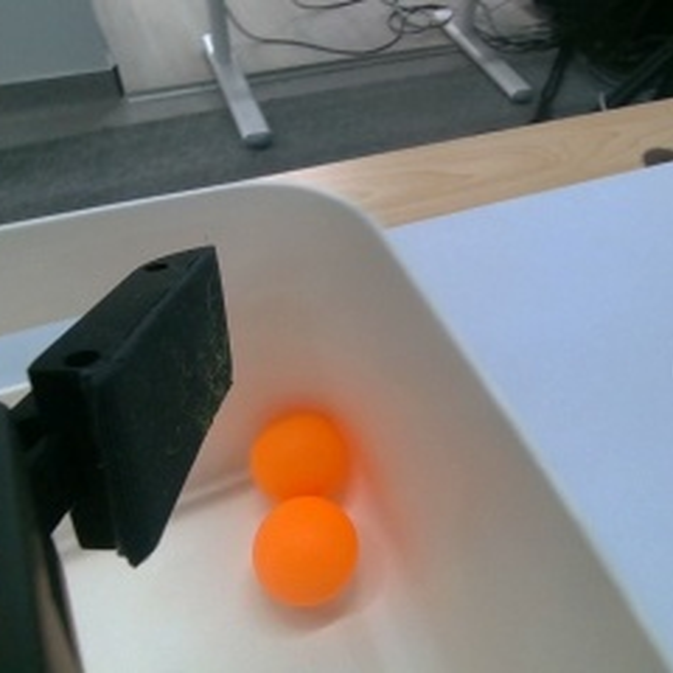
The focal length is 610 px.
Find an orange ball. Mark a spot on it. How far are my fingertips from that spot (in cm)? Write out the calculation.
Where the fingertips would meet: at (443, 310), depth ≈ 10.8 cm
Orange ball: at (304, 542), depth ≈ 23.3 cm
Ahead = object depth − fingertip depth = 23.3 − 10.8 = 12.5 cm
Right of the fingertips ≈ -4.8 cm
Down from the fingertips ≈ 8.4 cm
Distance = √(ahead² + right² + down²) = √(12.5² + (-4.8)² + 8.4²) = 15.8 cm
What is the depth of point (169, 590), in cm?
24.1
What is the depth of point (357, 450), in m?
0.26
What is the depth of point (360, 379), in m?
0.23
